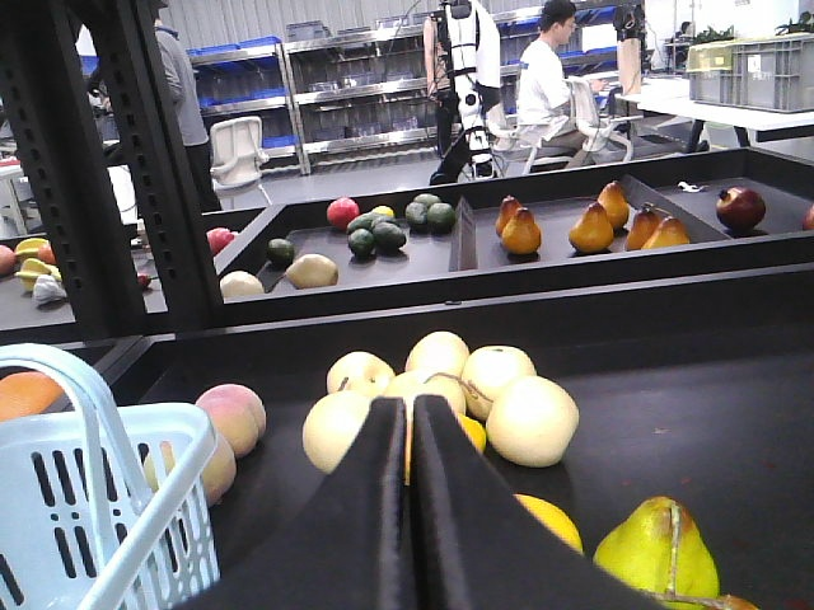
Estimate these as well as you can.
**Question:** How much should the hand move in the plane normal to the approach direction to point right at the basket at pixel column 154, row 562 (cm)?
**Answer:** To line the gripper up with the basket at pixel column 154, row 562 in its own frame, it should move 13.8 centimeters left and 20.2 centimeters down.

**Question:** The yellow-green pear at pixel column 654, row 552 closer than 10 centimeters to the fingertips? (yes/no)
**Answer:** no

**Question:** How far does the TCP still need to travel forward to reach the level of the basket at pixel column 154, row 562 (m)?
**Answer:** 0.176 meters forward.

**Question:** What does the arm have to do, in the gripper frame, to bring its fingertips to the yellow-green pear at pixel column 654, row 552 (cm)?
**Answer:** Go 15.3 centimeters right, 21.7 centimeters down and 19.7 centimeters forward.

